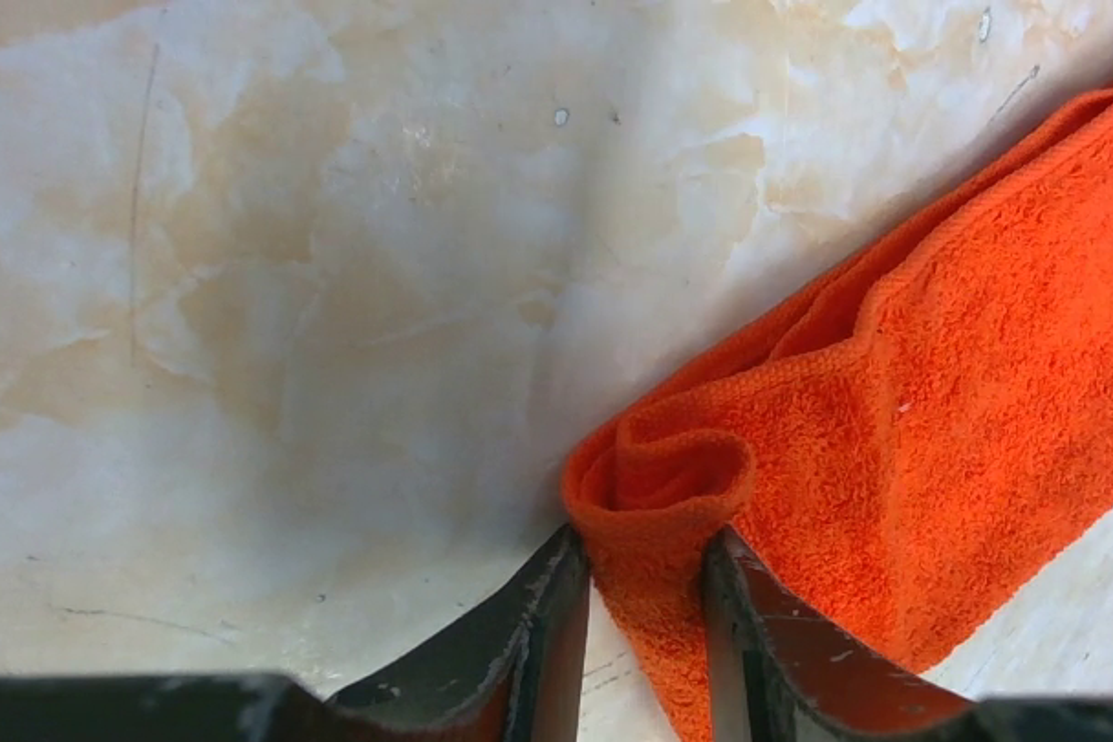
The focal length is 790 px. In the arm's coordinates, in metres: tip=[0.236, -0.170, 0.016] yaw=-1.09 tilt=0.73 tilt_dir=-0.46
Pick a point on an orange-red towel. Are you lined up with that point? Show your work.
Orange-red towel: pixel (921, 422)
Where the gripper would land if lowered vertically: (641, 542)
Error right in the picture ≈ 0.079 m
Error up in the picture ≈ 0.004 m
Picture right, in the arm's axes = (cos(yaw), sin(yaw)) = (cos(-1.09), sin(-1.09)) = (0.462, -0.887)
Picture up, in the arm's axes = (-sin(yaw), cos(yaw)) = (0.887, 0.462)
Move = error right × picture right + error up × picture up = 0.079 × (0.462, -0.887) + 0.004 × (0.887, 0.462) = (0.040, -0.068) m
Goal = tip + move = (0.236, -0.170) + (0.040, -0.068) = (0.276, -0.238) m
Distance to move = √(0.040² + (-0.068)²) = 0.079 m
Lined up (within 0.02 m)? 0.079 ≥ 0.02, so no
